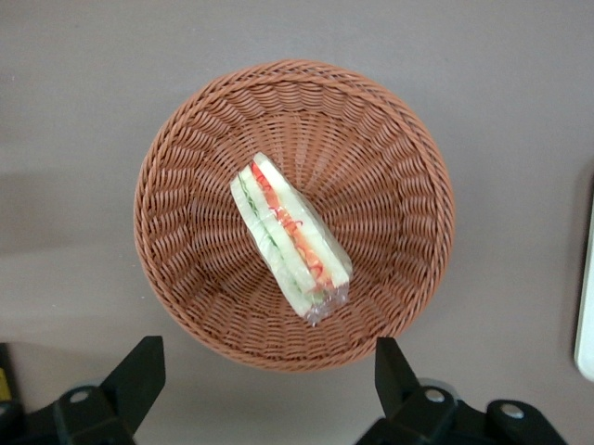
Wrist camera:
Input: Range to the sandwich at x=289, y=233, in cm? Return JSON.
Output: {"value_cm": 29}
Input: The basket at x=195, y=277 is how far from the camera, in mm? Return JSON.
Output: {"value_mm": 374}
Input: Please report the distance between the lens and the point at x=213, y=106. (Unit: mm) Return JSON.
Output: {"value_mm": 306}
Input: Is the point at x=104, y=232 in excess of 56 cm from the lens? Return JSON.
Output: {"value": false}
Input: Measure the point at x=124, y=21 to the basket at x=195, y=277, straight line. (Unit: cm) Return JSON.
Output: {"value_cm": 26}
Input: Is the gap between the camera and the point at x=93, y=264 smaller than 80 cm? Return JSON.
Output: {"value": true}
